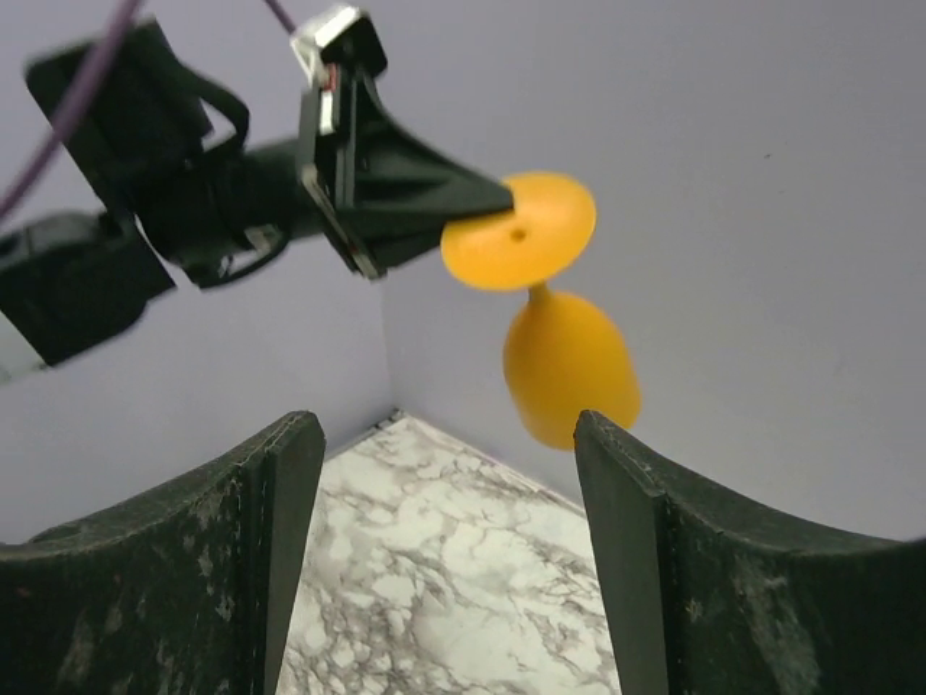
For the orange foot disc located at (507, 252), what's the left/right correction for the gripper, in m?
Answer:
0.025 right
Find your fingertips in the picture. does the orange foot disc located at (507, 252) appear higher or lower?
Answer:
higher
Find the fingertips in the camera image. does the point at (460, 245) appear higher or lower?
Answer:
higher
